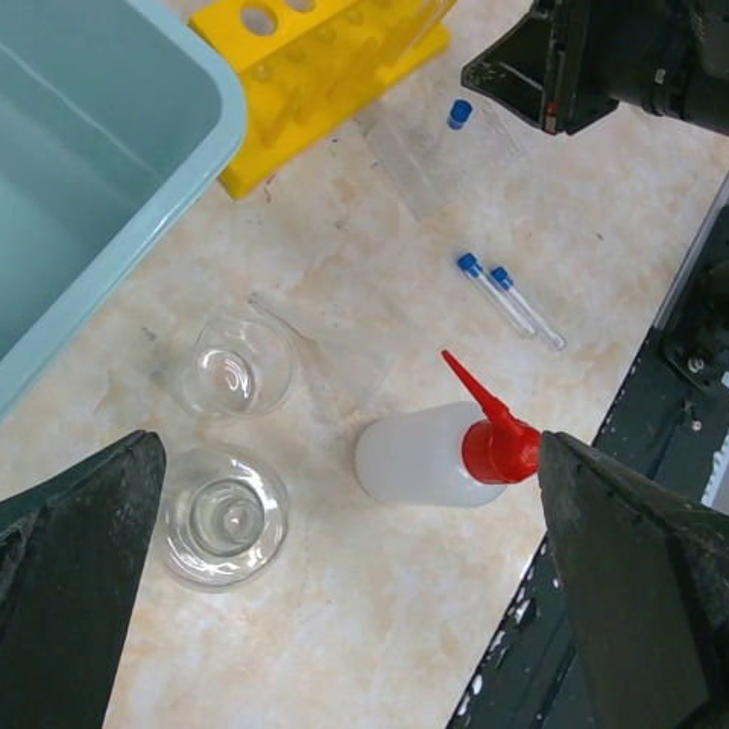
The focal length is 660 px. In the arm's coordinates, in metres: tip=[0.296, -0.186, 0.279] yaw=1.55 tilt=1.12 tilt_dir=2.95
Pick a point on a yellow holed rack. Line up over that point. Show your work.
Yellow holed rack: pixel (325, 59)
Where the gripper would land: (203, 489)
Error right in the picture ≈ 0.071 m
Error up in the picture ≈ 0.306 m
Picture right, in the arm's axes = (cos(yaw), sin(yaw)) = (cos(1.55), sin(1.55)) = (0.021, 1.000)
Picture up, in the arm's axes = (-sin(yaw), cos(yaw)) = (-1.000, 0.021)
Move = error right × picture right + error up × picture up = 0.071 × (0.021, 1.000) + 0.306 × (-1.000, 0.021) = (-0.305, 0.077) m
Goal = tip + move = (0.296, -0.186) + (-0.305, 0.077) = (-0.009, -0.109) m
Length of the move = √((-0.305)² + 0.077²) = 0.315 m
Lined up already (within 0.02 m)? 0.315 ≥ 0.02, so no
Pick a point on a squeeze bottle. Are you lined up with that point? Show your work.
Squeeze bottle: pixel (442, 456)
Where the gripper would land: (203, 489)
Error right in the picture ≈ 0.115 m
Error up in the picture ≈ 0.016 m
Picture right, in the arm's axes = (cos(yaw), sin(yaw)) = (cos(1.55), sin(1.55)) = (0.021, 1.000)
Picture up, in the arm's axes = (-sin(yaw), cos(yaw)) = (-1.000, 0.021)
Move = error right × picture right + error up × picture up = 0.115 × (0.021, 1.000) + 0.016 × (-1.000, 0.021) = (-0.014, 0.115) m
Goal = tip + move = (0.296, -0.186) + (-0.014, 0.115) = (0.282, -0.071) m
Length of the move = √((-0.014)² + 0.115²) = 0.116 m
Lined up (within 0.02 m)? 0.116 ≥ 0.02, so no
